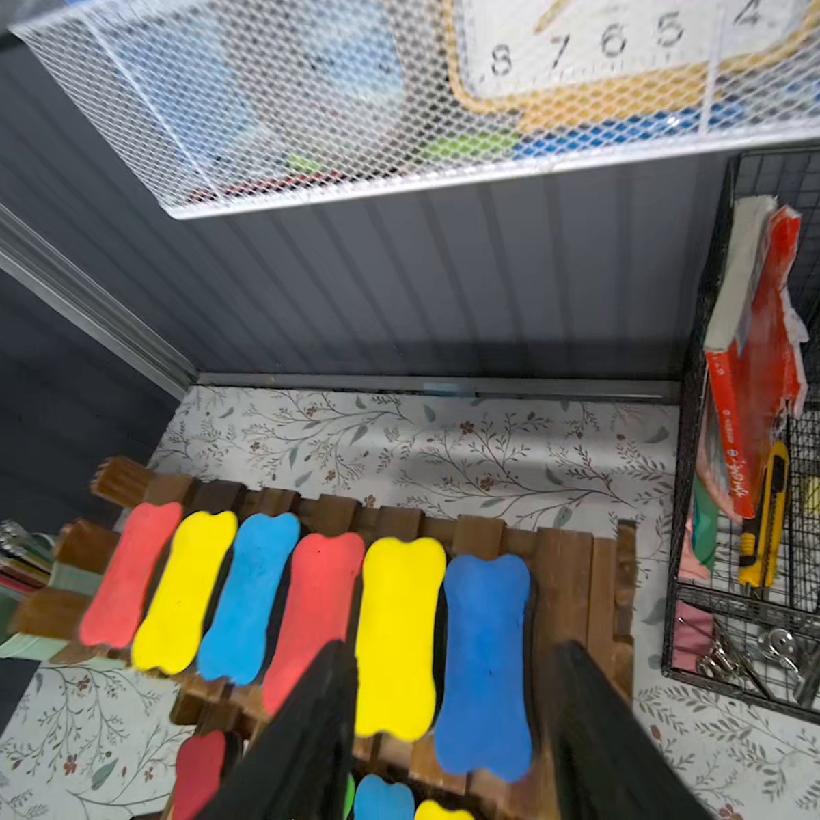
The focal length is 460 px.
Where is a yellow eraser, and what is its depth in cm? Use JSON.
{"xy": [401, 568], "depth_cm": 20.3}
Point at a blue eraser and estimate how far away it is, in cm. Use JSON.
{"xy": [232, 650], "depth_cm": 20.7}
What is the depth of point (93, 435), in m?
0.68
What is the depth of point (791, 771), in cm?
34.3
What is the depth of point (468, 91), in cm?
20.3
